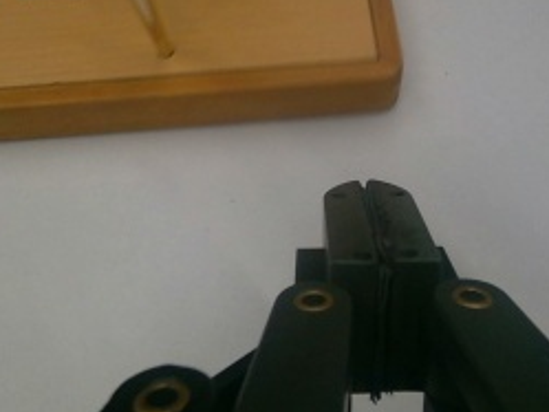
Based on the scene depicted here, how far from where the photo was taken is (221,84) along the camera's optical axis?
174 millimetres

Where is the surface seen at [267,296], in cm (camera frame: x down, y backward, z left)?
(2.9, -15.8, 0.2)

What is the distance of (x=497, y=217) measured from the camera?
16.1 centimetres

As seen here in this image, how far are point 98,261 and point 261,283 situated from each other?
0.186 feet

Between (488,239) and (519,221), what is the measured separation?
1.3 centimetres

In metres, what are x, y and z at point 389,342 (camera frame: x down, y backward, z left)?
(0.021, -0.075, -0.018)

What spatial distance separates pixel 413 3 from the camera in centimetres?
21.0

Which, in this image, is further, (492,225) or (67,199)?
(67,199)

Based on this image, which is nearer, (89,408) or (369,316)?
(369,316)

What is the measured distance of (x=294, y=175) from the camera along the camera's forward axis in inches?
6.97

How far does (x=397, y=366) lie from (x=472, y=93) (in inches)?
5.66

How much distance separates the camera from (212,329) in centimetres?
15.5

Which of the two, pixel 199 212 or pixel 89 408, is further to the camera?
pixel 199 212

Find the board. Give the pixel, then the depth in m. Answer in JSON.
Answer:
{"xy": [177, 20], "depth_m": 0.191}

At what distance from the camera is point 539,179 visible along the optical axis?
165 millimetres

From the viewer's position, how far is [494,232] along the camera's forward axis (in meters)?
0.16

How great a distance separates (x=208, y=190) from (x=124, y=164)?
0.116 feet

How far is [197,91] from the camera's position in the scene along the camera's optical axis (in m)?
0.17
